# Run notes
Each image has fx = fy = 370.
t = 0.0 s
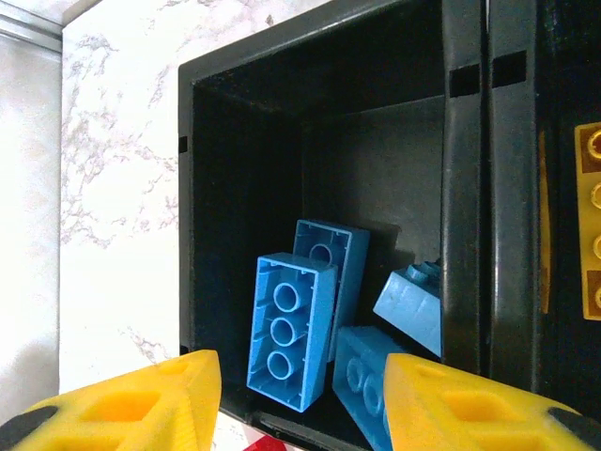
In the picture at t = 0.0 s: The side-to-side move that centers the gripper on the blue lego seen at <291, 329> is 0.5 centimetres to the left.
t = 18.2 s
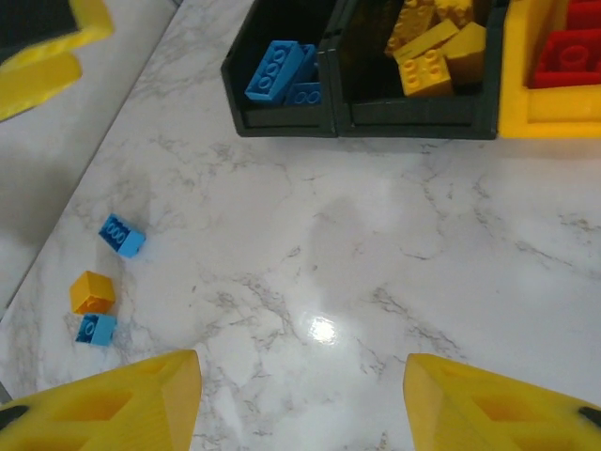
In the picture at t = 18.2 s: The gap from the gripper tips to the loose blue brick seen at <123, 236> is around 39.1 centimetres.
